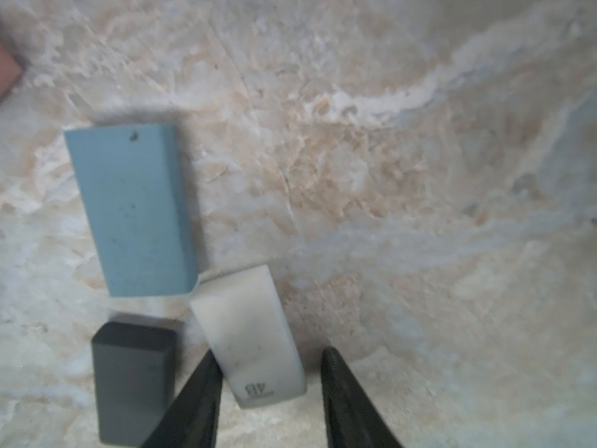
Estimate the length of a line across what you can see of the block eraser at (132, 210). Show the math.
Physical size ≈ 2.6 cm
Opposite edges: (88, 218), (185, 202)
Size in the image = sqrt((185 - 88)^2 + (218 - 202)^2) = 98 px
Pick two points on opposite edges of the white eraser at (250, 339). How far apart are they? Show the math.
Physical size ≈ 2.5 cm
Opposite edges: (213, 352), (288, 326)
Size in the image = sqrt((288 - 213)^2 + (352 - 326)^2) = 79 px
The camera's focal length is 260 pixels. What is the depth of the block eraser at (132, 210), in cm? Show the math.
Distance = focal length * physical size / size in the image = 260 * 2.6 / 98 = 6.9 cm
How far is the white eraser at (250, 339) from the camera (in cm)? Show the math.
Distance = focal length * physical size / size in the image = 260 * 2.5 / 79 = 8.2 cm
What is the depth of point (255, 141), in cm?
7.3
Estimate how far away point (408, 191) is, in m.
0.077
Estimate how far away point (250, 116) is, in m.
0.071
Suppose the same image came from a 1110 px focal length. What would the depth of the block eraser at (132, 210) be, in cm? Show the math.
Distance = focal length * physical size / size in the image = 1110 * 2.6 / 98 = 29.4 cm
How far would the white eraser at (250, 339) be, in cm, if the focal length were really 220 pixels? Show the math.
Distance = focal length * physical size / size in the image = 220 * 2.5 / 79 = 7.0 cm
